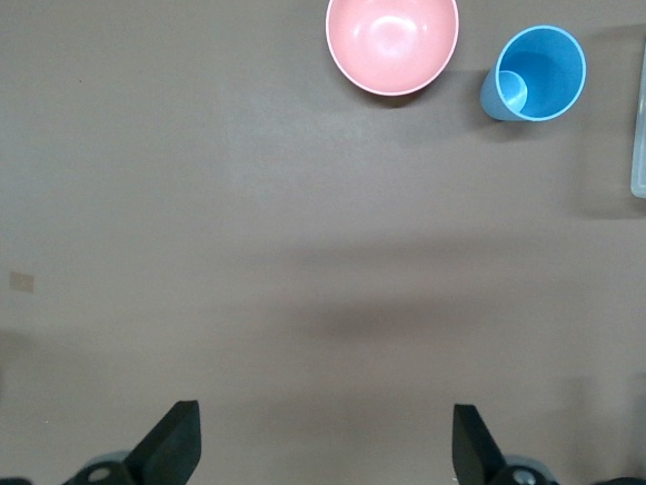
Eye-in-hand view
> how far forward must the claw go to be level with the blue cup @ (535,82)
32.8 centimeters
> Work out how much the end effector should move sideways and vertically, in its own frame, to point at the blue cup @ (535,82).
right by 20.7 centimeters, up by 21.3 centimeters
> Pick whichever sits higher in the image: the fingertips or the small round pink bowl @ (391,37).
the small round pink bowl @ (391,37)
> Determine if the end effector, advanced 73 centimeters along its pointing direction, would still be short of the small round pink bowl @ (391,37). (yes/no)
no
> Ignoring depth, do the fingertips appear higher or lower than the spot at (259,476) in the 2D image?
higher
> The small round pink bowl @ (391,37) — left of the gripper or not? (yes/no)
no
